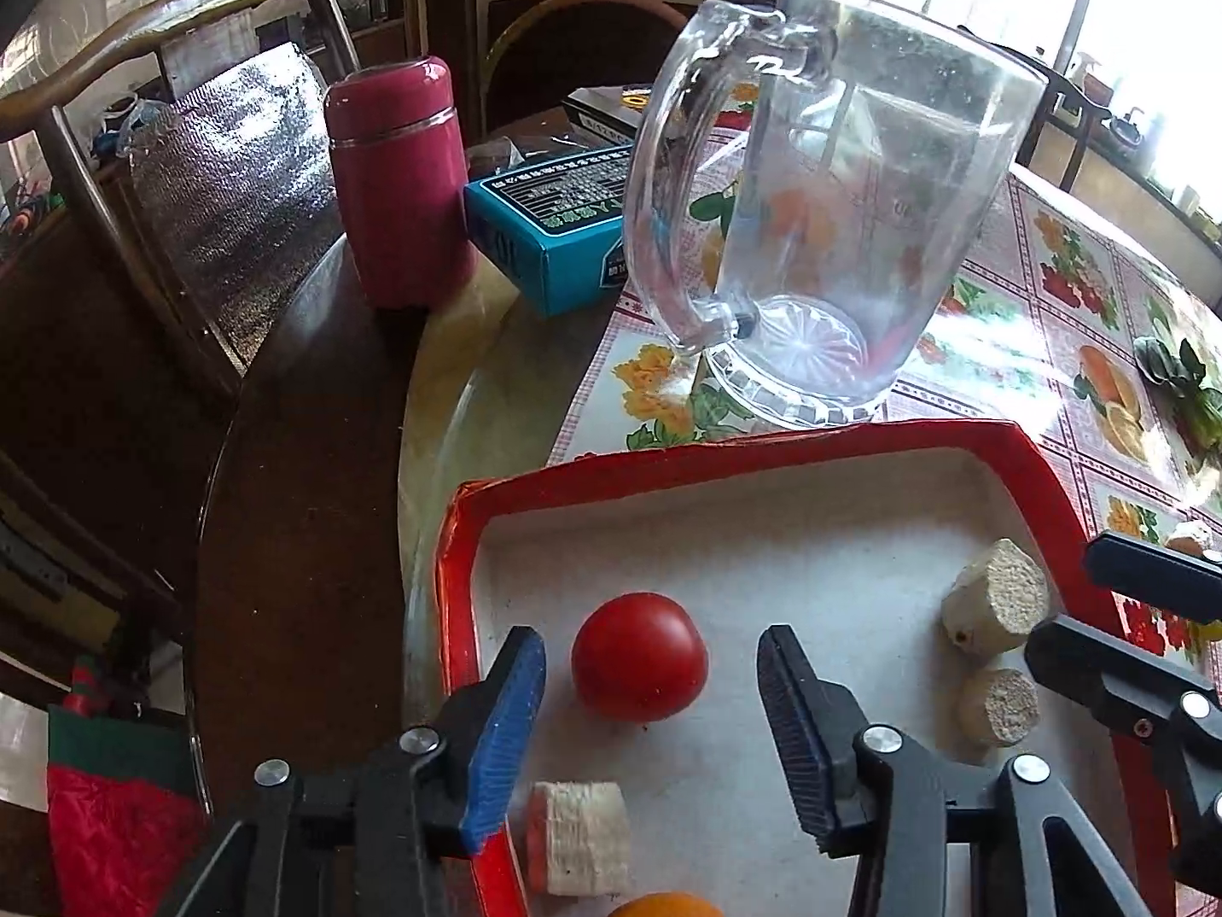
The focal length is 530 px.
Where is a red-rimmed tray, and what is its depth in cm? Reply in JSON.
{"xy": [536, 549], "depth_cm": 14.5}
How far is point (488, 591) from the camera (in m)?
0.14
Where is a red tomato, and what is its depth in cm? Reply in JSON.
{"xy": [640, 657], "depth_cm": 11.5}
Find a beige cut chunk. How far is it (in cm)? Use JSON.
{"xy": [578, 823], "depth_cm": 9.7}
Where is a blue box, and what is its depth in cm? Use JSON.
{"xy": [549, 222], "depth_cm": 19.2}
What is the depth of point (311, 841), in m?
0.06
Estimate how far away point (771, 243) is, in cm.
14.1
